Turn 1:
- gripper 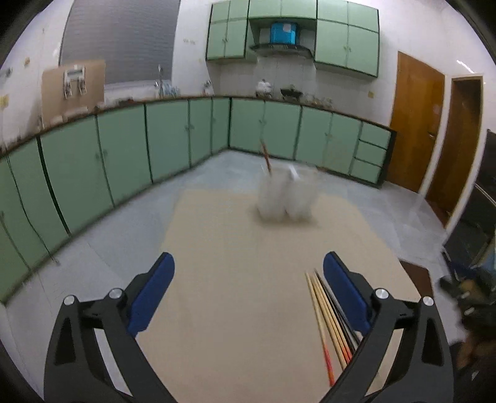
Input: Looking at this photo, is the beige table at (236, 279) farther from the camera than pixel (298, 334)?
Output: yes
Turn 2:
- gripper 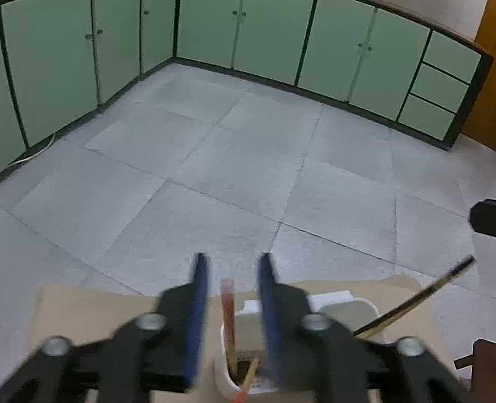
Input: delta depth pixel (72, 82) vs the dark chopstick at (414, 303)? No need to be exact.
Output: about 103 cm
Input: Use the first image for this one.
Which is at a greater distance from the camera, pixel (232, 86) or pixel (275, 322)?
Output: pixel (232, 86)
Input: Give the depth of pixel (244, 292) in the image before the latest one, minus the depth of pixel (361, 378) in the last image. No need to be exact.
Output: 24 cm
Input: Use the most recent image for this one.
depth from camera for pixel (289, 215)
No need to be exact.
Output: about 124 cm
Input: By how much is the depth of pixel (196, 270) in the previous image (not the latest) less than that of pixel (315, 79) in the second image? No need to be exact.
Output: 160 cm
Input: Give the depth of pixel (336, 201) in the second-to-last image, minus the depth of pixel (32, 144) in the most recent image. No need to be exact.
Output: -58 cm
